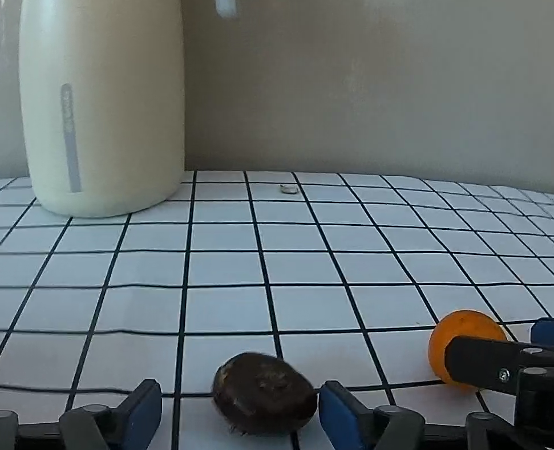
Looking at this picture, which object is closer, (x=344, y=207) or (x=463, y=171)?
(x=344, y=207)

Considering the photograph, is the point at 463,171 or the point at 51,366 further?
the point at 463,171

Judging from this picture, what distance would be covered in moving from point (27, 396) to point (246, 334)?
10.9 cm

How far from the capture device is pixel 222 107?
0.399m

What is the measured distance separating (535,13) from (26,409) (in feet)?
1.899

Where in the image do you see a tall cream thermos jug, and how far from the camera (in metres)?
(101, 64), 0.256 metres

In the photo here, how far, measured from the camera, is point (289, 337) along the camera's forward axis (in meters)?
0.206

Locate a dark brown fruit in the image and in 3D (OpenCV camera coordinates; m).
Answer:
(264, 402), at (-0.004, 0.063, 0.144)

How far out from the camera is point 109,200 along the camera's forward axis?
29.5 cm

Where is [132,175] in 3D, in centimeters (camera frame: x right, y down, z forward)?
(-10.4, -3.8, 29.7)

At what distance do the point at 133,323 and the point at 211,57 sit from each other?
270 millimetres

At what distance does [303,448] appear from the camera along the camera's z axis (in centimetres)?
14.8

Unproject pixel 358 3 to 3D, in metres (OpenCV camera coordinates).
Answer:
(0.082, -0.218, 0.371)

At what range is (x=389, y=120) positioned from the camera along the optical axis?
0.428 meters

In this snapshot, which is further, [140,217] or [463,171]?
[463,171]

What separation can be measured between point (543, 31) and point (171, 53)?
0.419 meters

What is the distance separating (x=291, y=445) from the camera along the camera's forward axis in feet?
0.488

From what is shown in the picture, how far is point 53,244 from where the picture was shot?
26.6cm

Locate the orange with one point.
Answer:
[464,328]

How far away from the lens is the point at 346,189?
39.0 cm
